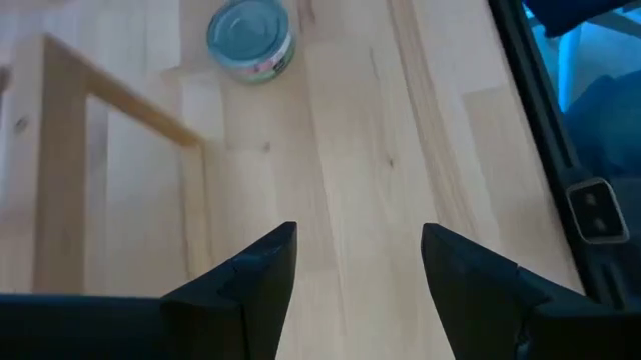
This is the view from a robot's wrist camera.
Question: Determine whether pixel (x=419, y=101) is located at a distance greater than 20 cm from the camera. Return a boolean.
Answer: True

Question: Of the two, pixel (x=599, y=30) and pixel (x=384, y=97), which is closest to the camera?
Answer: Pixel (x=384, y=97).

Question: What's the 3D distance pixel (x=115, y=17) to pixel (x=379, y=69)? Report lengths in cm. A rough figure will do.
Answer: Around 33 cm.

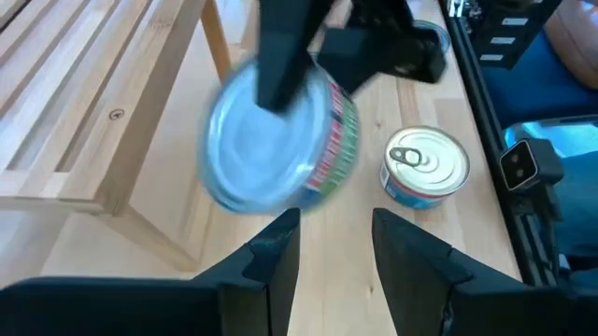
Question: Determine whether pixel (x=354, y=299) is located at a distance greater than 10 cm from the camera. Return a boolean.
Answer: True

Question: Of the two, pixel (x=575, y=58) and pixel (x=541, y=130), which is closest to the camera?
Answer: Pixel (x=575, y=58).

Question: What's the 3D distance pixel (x=358, y=231) to pixel (x=265, y=167)? Report lengths in cm. A rough figure will do.
Answer: Around 20 cm.

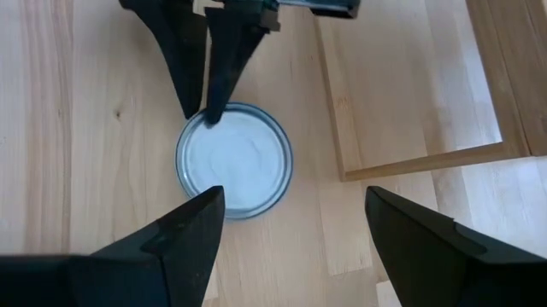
Question: Determine whether pixel (x=428, y=66) is located at a distance greater than 20 cm from the camera. Return a boolean.
Answer: True

Question: Of the two, pixel (x=439, y=116) and pixel (x=114, y=89), which is closest to the camera?
Answer: Pixel (x=114, y=89).

Question: What's the 3D distance pixel (x=123, y=199) to pixel (x=425, y=220)? Report lengths in cm. A rough figure will do.
Answer: Around 19 cm.

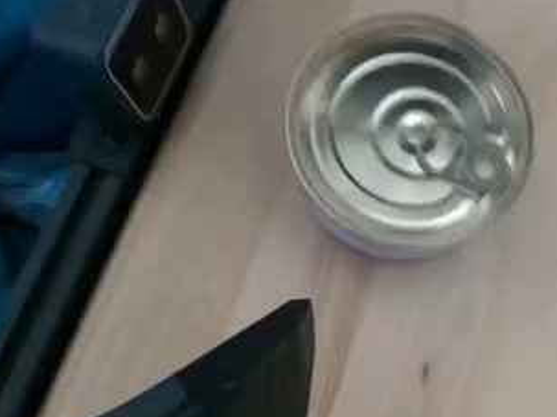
Question: Determine whether pixel (x=245, y=392) is located at a distance greater than 3 cm from the camera. Return a boolean.
Answer: True

Question: Of the two, pixel (x=203, y=234) and pixel (x=13, y=212), which is closest to the camera?
Answer: Pixel (x=203, y=234).

Question: What's the 3D distance pixel (x=203, y=234) to pixel (x=245, y=392)? Report lengths in cm. A rough figure will do.
Answer: Around 17 cm.

